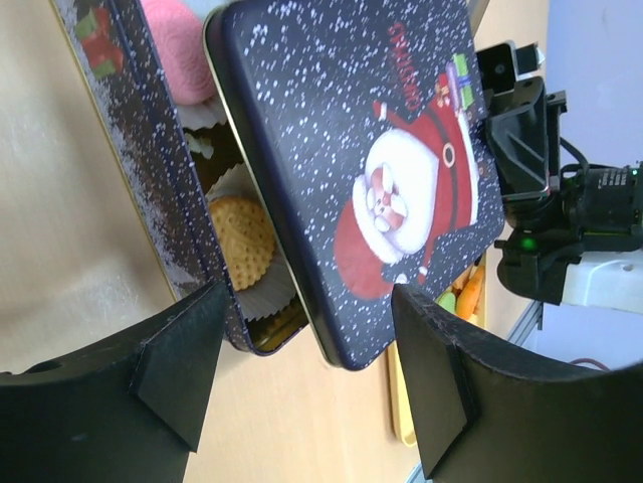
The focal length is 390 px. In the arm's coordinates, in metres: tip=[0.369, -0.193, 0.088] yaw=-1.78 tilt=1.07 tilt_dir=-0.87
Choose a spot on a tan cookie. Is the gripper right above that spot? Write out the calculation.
Tan cookie: pixel (242, 240)
Spot straight below the gripper: (200, 267)
Error right in the picture ≈ 0.014 m
Error up in the picture ≈ 0.013 m
Picture right, in the arm's axes = (cos(yaw), sin(yaw)) = (cos(-1.78), sin(-1.78)) = (-0.208, -0.978)
Picture up, in the arm's axes = (-sin(yaw), cos(yaw)) = (0.978, -0.208)
Move = error right · picture right + error up · picture up = 0.014 · (-0.208, -0.978) + 0.013 · (0.978, -0.208) = (0.010, -0.016) m
Goal = tip + move = (0.369, -0.193) + (0.010, -0.016) = (0.379, -0.209) m
Length of the move = √(0.010² + (-0.016)²) = 0.019 m
Lined up (within 0.02 m)? 0.019 < 0.02, so yes
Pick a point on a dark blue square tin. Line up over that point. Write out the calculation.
Dark blue square tin: pixel (152, 192)
Spot straight below the gripper: (200, 267)
Error right in the picture ≈ -0.033 m
Error up in the picture ≈ 0.037 m
Picture right, in the arm's axes = (cos(yaw), sin(yaw)) = (cos(-1.78), sin(-1.78)) = (-0.208, -0.978)
Picture up, in the arm's axes = (-sin(yaw), cos(yaw)) = (0.978, -0.208)
Move = error right · picture right + error up · picture up = -0.033 · (-0.208, -0.978) + 0.037 · (0.978, -0.208) = (0.043, 0.025) m
Goal = tip + move = (0.369, -0.193) + (0.043, 0.025) = (0.412, -0.168) m
Length of the move = √(0.043² + 0.025²) = 0.050 m
Lined up before the move (within 0.02 m)? 0.050 ≥ 0.02, so no
